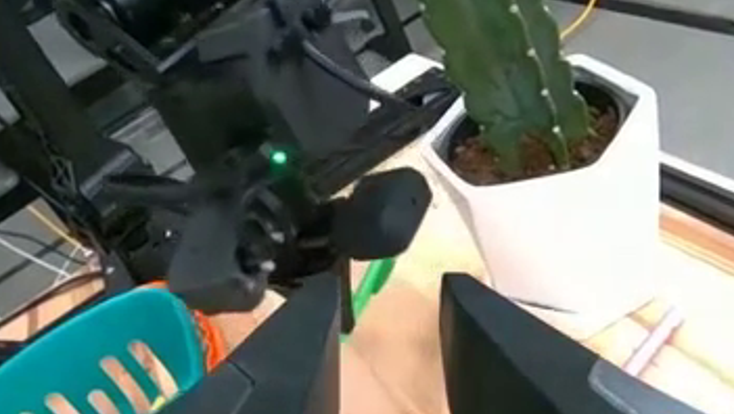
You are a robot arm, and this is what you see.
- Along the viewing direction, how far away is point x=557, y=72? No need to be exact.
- 39 centimetres
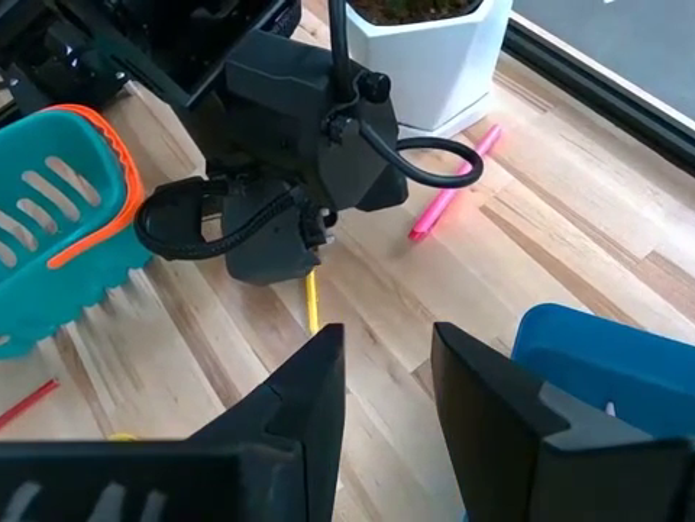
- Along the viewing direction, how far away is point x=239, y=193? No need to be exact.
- 32 centimetres
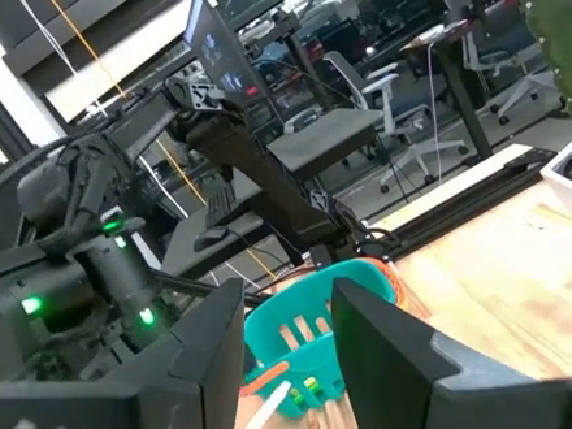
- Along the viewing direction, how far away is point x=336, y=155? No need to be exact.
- 115 centimetres
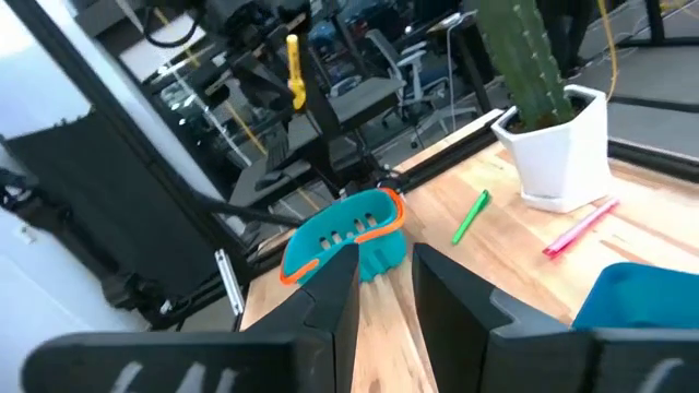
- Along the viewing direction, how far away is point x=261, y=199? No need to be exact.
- 123 centimetres
